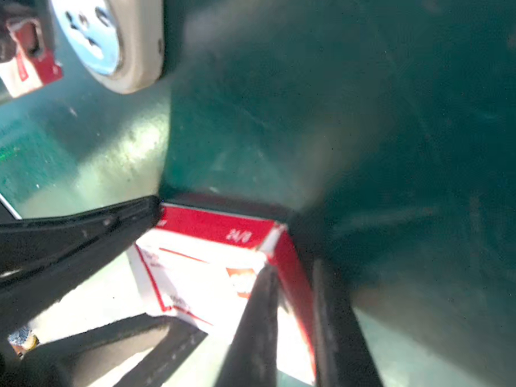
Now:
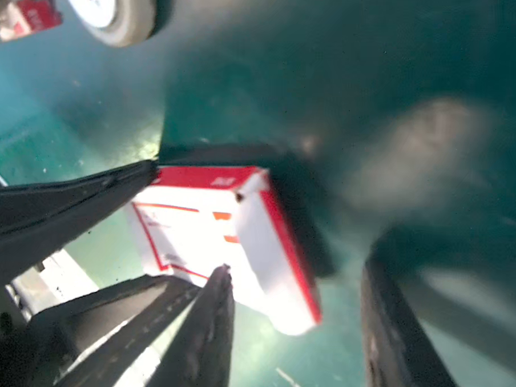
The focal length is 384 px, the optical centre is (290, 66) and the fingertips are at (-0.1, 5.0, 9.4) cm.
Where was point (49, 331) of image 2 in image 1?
[45, 372]
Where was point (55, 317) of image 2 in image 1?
[50, 356]
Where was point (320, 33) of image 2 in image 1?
[352, 110]
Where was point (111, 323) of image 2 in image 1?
[110, 364]
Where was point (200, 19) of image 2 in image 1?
[213, 72]
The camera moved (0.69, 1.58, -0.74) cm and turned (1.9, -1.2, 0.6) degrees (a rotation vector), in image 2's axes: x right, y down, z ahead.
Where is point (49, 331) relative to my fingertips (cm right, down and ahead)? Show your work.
Match in image 1: (45, 372)
Lens distortion: small
Corrected for the turn = (45, 372) rotated by (-1.9, 1.2, -0.6) degrees = (53, 392)
Parallax in y = 392 − 331 = 61 px
Pixels from centre = 392 − 66 = 326 px
Depth = (focal length × move down − pixels from centre × move ahead) ÷ parallax = (384 × 1.58 − 326 × (-0.74)) ÷ 61 = (606.72 − (-241.24)) ÷ 61 = 847.96 ÷ 61 = 13.9 cm
Right of the camera ≈ -8.8 cm
Down from the camera ≈ 9.0 cm
Offset = (right, down, depth) − fingertips = (-8.8, 9.0, 13.9) − (-0.1, 5.0, 9.4) = (-8.7, 4.0, 4.5) cm
Between the fingers? no
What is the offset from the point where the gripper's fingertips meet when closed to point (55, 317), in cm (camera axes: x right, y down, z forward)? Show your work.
Match in image 1: (50, 356)
Lens distortion: small
Corrected for the turn = (50, 356) rotated by (-1.9, 1.2, -0.6) degrees = (58, 375)
Parallax in y = 375 − 317 = 58 px
Pixels from centre = 375 − 66 = 309 px
Depth = (focal length × move down − pixels from centre × move ahead) ÷ parallax = (384 × 1.58 − 309 × (-0.74)) ÷ 58 = (606.72 − (-228.66)) ÷ 58 = 835.38 ÷ 58 = 14.4 cm
Right of the camera ≈ -8.9 cm
Down from the camera ≈ 8.9 cm
Offset = (right, down, depth) − fingertips = (-8.9, 8.9, 14.4) − (-0.1, 5.0, 9.4) = (-8.8, 3.9, 5.0) cm
Between the fingers? no
